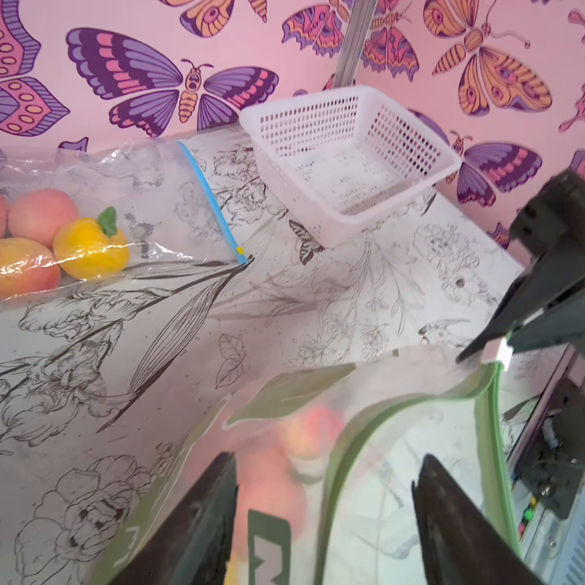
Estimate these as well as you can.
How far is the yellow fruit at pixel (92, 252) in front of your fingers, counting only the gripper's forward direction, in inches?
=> 11.0in.
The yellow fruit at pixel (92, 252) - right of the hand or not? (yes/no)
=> No.
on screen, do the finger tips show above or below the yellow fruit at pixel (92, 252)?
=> Below.
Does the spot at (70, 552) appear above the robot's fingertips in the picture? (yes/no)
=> No.
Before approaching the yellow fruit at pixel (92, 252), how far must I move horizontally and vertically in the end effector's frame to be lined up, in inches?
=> Left by 10.3in, then down by 1.8in.
